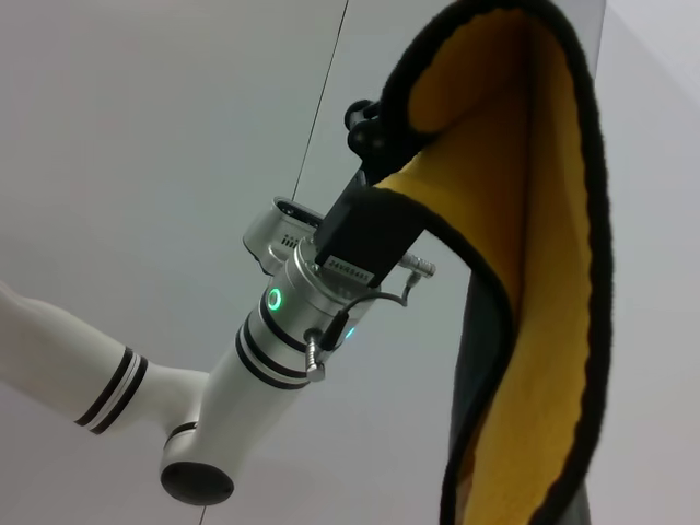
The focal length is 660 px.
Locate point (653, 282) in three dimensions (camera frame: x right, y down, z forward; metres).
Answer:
(0.346, 0.022, 0.782)

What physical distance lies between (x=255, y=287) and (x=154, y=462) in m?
0.212

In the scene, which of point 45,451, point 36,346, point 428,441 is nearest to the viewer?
point 36,346

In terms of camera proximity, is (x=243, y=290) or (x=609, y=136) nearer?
(x=243, y=290)

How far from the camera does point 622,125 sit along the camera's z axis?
0.887 m

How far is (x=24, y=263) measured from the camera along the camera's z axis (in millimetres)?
669

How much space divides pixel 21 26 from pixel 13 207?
191mm

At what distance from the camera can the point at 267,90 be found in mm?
785

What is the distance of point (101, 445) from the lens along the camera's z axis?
26.70 inches

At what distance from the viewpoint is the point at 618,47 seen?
0.932 meters

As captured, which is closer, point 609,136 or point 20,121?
point 20,121

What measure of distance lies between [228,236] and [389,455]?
320 millimetres

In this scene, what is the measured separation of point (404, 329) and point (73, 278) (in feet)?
1.241

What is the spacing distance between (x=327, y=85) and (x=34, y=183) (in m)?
0.349

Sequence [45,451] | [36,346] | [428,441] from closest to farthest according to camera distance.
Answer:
[36,346], [45,451], [428,441]

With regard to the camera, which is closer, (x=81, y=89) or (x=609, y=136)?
(x=81, y=89)

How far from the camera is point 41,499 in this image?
65.4cm

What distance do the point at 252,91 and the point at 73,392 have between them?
0.480 metres

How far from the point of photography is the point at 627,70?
0.905 metres

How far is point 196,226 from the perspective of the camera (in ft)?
2.414

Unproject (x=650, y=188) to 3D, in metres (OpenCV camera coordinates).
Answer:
(0.359, -0.093, 0.820)

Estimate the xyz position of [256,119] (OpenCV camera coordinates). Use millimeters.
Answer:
(-118, -169, 776)

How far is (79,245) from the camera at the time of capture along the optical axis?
0.689m
